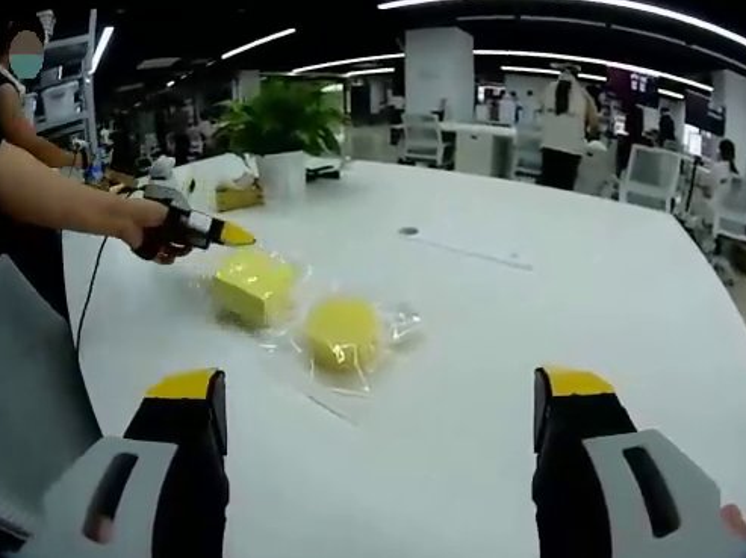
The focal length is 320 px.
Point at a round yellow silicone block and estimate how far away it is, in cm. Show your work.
Location: (342, 328)
Edge pixels: (304, 334), (380, 334)
Size in the image = 380 - 304 = 76 px
Real size ≈ 7.6 cm
Depth = focal length · real size / size in the image = 320 · 7.6 / 76 = 32.0 cm
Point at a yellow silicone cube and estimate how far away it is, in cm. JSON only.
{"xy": [251, 283], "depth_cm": 38.2}
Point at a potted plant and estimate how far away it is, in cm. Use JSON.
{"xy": [282, 124], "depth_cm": 77.8}
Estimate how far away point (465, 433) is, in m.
0.225
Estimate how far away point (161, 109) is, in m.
4.246
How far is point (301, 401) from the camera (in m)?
0.264
